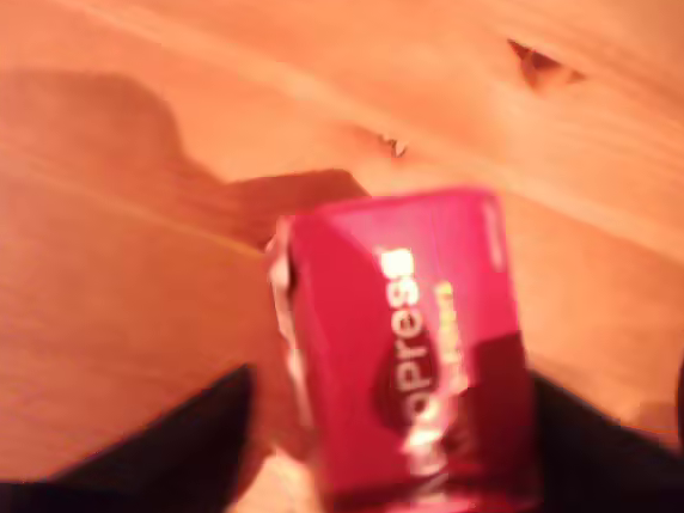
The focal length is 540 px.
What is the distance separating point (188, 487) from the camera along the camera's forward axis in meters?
0.092

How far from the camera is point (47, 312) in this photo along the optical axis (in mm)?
145

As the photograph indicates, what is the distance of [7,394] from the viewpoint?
0.467 feet

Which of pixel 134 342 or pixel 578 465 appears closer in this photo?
pixel 578 465

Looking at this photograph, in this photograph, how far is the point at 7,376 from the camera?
0.143m

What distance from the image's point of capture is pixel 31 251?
14.5cm

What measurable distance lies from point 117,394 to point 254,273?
48mm

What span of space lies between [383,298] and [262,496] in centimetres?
9.2

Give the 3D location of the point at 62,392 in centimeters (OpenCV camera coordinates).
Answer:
(-7.3, 3.6, 14.5)

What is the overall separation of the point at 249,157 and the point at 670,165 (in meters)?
0.139

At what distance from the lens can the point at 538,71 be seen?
17.3 centimetres

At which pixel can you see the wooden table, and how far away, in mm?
(114,205), 149 mm

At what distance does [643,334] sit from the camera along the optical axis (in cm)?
17.5

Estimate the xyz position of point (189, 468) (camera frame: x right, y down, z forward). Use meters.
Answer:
(-0.026, 0.036, 0.093)

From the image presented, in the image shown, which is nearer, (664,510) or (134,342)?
(664,510)

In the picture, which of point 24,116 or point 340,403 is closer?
point 340,403

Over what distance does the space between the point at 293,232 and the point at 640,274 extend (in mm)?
136

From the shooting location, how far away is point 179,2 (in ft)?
0.506
